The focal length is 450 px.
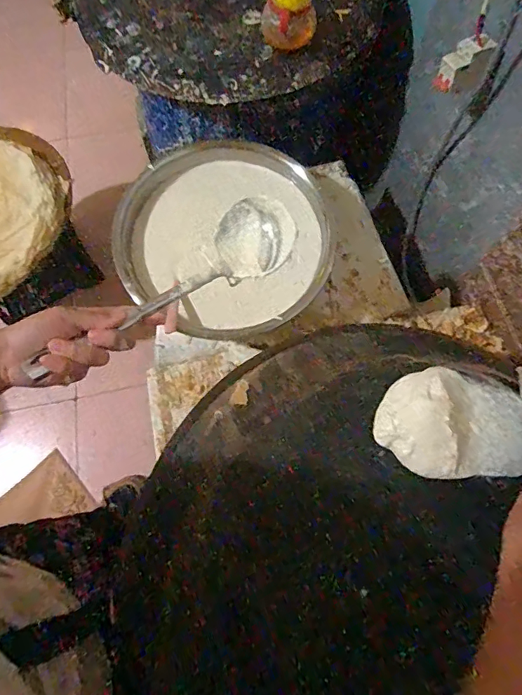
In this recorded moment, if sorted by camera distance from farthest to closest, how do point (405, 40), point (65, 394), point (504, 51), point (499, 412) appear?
point (65, 394) → point (405, 40) → point (504, 51) → point (499, 412)

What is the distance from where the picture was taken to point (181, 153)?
32.10 inches

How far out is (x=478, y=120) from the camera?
2.419ft

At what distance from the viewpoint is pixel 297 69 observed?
75.8 cm

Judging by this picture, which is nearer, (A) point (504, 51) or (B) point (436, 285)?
(A) point (504, 51)

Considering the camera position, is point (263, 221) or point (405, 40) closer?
point (263, 221)

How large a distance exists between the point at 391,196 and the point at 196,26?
0.56 metres

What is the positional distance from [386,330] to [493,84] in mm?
454

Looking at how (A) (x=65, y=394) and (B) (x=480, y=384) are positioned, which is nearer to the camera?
(B) (x=480, y=384)

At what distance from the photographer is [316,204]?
2.831ft

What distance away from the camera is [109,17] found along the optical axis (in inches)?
29.70

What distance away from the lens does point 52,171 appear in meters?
1.04

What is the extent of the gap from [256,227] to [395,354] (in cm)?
23.8

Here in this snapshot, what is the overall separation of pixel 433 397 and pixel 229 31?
2.354 ft

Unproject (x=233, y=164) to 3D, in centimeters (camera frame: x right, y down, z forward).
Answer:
(-5.0, -35.0, 81.1)

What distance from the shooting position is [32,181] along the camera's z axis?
0.99 m

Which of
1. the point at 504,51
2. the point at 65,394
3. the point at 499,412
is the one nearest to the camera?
the point at 499,412

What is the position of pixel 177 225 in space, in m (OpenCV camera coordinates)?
(-0.160, -0.238, 0.841)

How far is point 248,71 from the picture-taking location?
0.75 meters

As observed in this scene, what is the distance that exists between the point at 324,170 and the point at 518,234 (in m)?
0.42

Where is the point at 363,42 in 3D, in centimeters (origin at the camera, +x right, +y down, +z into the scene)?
(20.3, -59.9, 79.6)

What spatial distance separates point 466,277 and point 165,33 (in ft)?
2.50

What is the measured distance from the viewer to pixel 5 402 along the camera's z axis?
129.2cm
